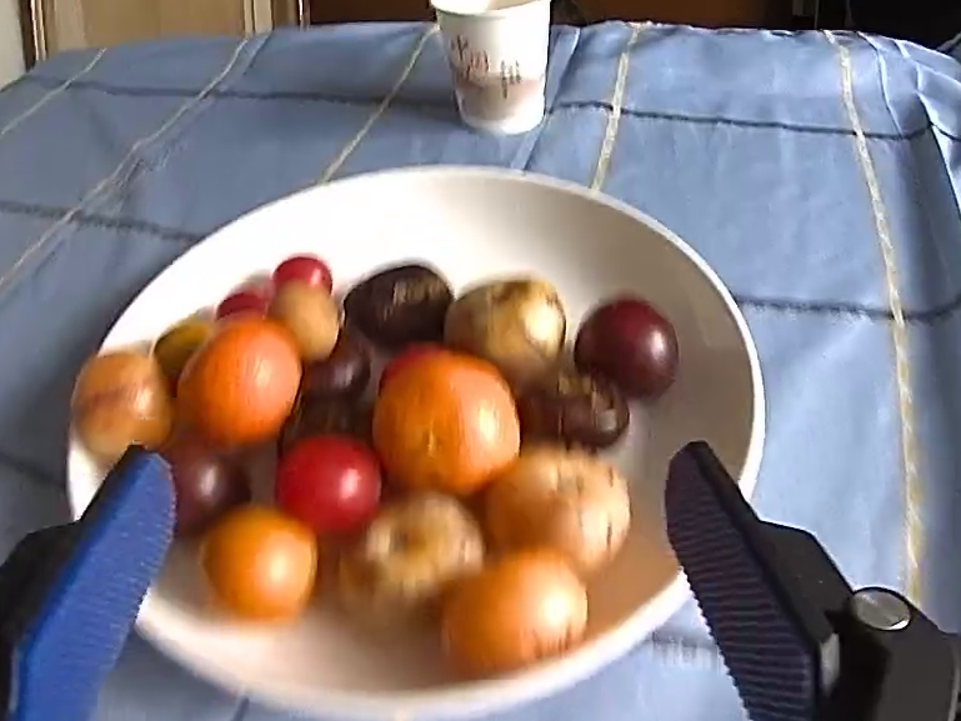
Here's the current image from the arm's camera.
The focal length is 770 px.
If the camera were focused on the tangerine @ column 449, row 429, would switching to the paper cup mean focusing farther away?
yes
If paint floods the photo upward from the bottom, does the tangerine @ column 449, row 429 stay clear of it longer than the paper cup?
no
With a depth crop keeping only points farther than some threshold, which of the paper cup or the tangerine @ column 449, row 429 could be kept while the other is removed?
the paper cup
